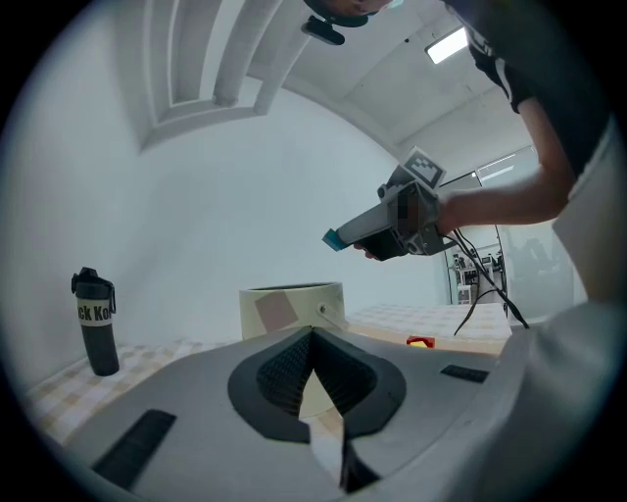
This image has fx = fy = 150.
Q1. is pixel 435,282 behind pixel 343,134 depth-wise
Return a boolean.
A1. True

Q2. Tell me the distance from the viewpoint to pixel 406,201. I need it in centimeters.
A2. Roughly 17.1 cm.

Q3. What distance separates pixel 262,175 from the camera in centimeters?
A3. 58.9 cm.

Q4. If you stretched a string from pixel 406,201 straight to pixel 182,240, how long would it be in centimeters?
A4. Just about 58.8 cm.

Q5. checking depth order, pixel 182,240 or pixel 392,263 nearer the camera?
A5. pixel 182,240

Q6. From where this photo was taken, how far away is pixel 386,295 in centimeters?
A6. Roughly 88.7 cm from the viewpoint.

Q7. what is distance between pixel 343,134 and pixel 386,295
I need it in centimeters.
A7. My estimate is 132.1 cm.

